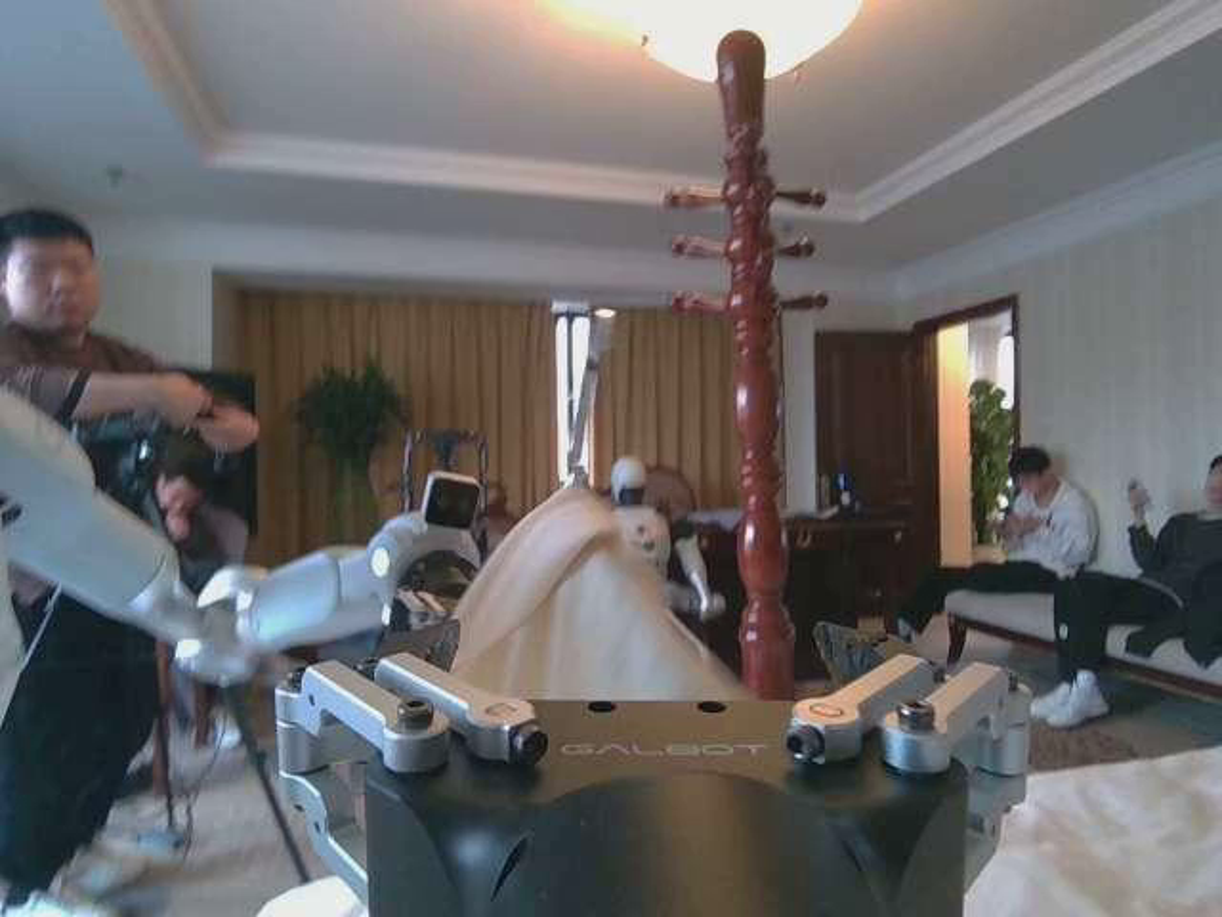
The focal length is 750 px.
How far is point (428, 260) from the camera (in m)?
4.53
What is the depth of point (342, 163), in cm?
349.4
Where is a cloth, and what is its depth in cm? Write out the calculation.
Pixel: (1058, 545)
Endpoints: (1047, 567), (1061, 481)
Size in the image = √((1061 - 1047)² + (567 - 481)²) = 87 px
Actual size ≈ 47.1 cm
Depth = focal length × actual size / size in the image = 750 × 47.1 / 87 = 406.0 cm
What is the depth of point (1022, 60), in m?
2.81
